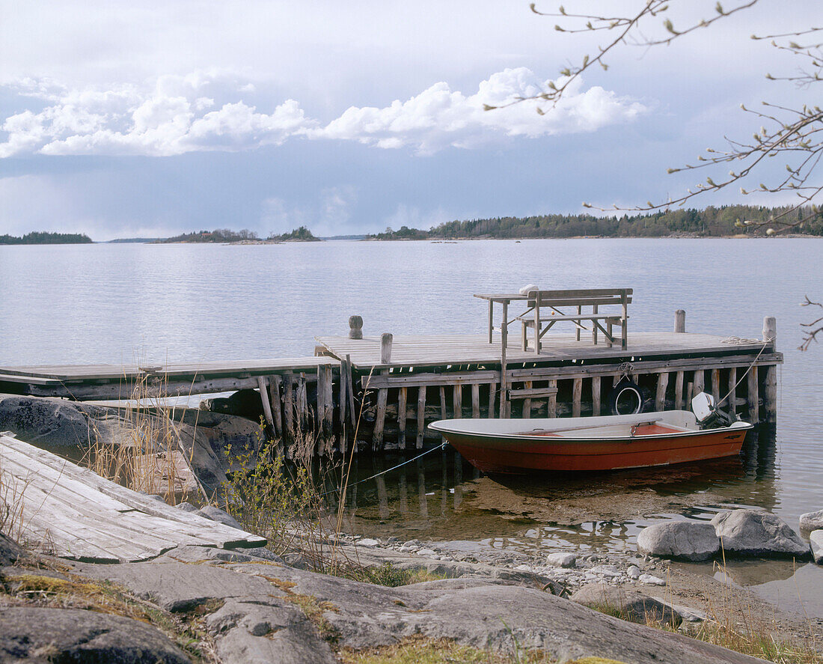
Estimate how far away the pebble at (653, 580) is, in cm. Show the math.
Edges: (638, 578), (666, 582)
Real size ≈ 33.9 cm
Size in the image = sqrt((666 - 638)^2 + (582 - 578)^2) = 28 px
Focal length ≈ 690 px
Depth = focal length * real size / size in the image = 690 * 33.9 / 28 = 835.4 cm
